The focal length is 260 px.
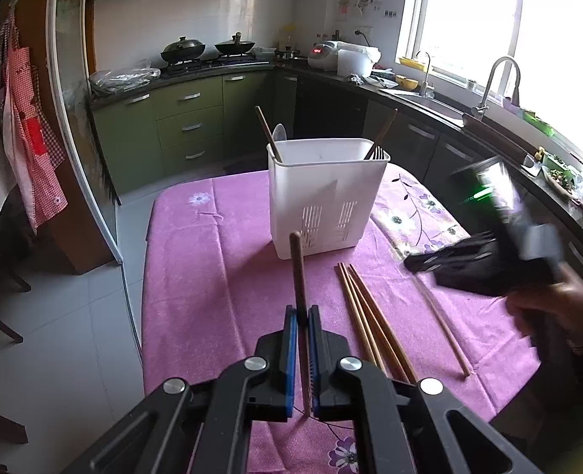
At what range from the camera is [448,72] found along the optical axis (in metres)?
1.157

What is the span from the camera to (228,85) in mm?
1488

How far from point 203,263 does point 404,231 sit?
0.342m

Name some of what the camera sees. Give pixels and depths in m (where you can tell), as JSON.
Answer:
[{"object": "white utensil caddy", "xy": [324, 194], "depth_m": 0.300}, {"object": "dark brown chopstick", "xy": [298, 269]}, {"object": "pink floral tablecloth", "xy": [228, 269], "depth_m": 0.355}]

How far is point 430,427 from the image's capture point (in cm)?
4.6

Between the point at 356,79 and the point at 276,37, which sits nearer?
the point at 356,79

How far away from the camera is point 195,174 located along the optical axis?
5.913 feet

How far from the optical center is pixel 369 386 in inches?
2.57

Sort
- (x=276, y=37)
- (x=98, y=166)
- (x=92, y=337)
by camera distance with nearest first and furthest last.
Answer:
(x=92, y=337) → (x=98, y=166) → (x=276, y=37)

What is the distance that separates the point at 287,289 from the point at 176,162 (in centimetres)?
167.8

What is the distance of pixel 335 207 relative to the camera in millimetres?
323

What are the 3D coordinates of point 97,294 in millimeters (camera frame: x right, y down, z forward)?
(-1038, 286, 1065)

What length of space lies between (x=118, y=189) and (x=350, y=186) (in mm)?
1809

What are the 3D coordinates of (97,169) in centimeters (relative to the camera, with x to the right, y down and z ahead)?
(-115.3, -41.3, 117.5)

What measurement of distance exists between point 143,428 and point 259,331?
25.3 cm

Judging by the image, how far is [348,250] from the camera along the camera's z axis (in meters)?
0.395

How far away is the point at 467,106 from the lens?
42.25 inches

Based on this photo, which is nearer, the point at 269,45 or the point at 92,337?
the point at 92,337
